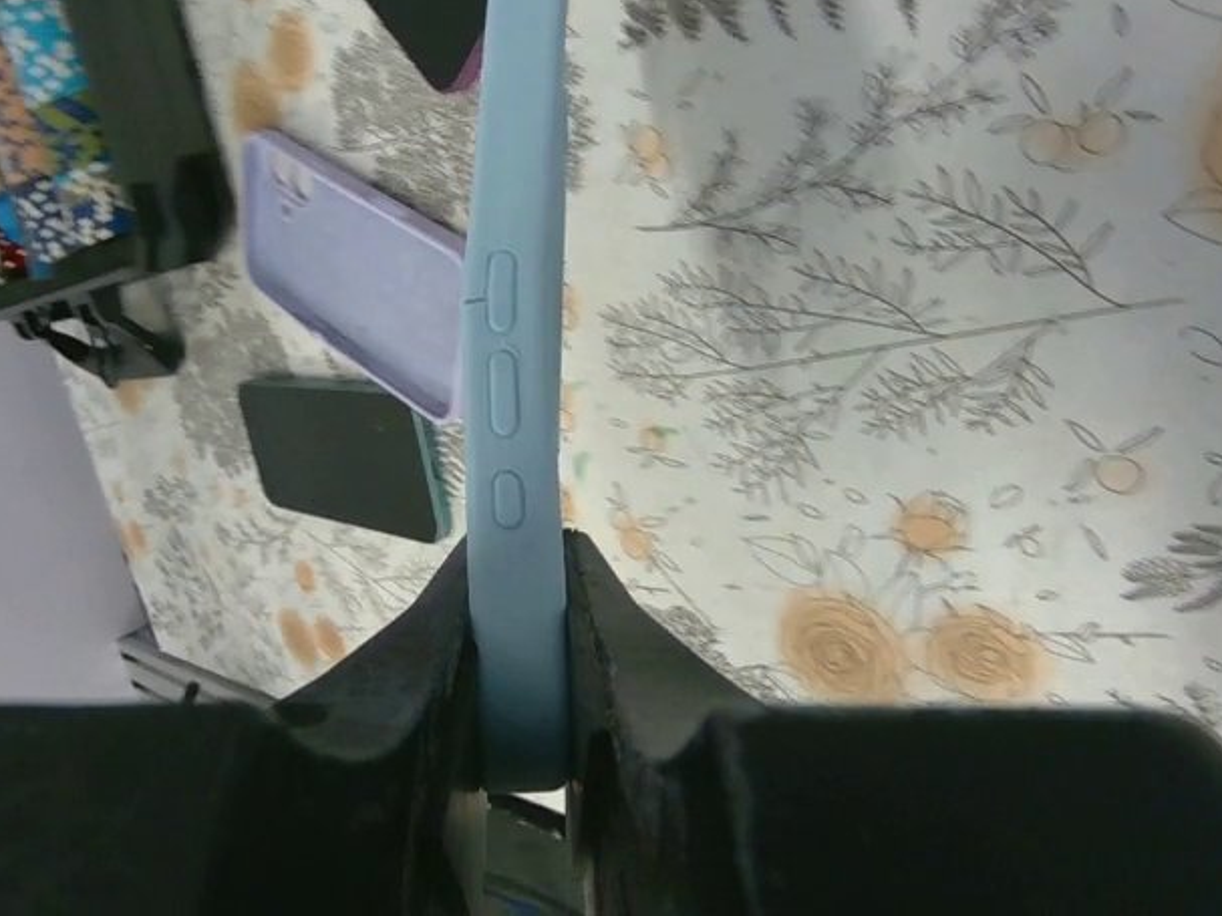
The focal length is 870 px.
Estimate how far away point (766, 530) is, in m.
0.27
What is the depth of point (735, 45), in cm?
22.8
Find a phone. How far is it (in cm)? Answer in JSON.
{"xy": [343, 443], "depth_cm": 40.7}
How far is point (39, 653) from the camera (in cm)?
76.1
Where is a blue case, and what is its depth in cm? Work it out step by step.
Position in the image: (514, 252)
Endpoints: (466, 370), (558, 370)
Size in pixels = 558 − 466 = 92 px
True size ≈ 1.2 cm
Depth = focal length × true size / size in pixels = 870 × 1.2 / 92 = 11.3 cm
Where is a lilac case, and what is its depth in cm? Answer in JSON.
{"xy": [355, 262], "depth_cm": 36.3}
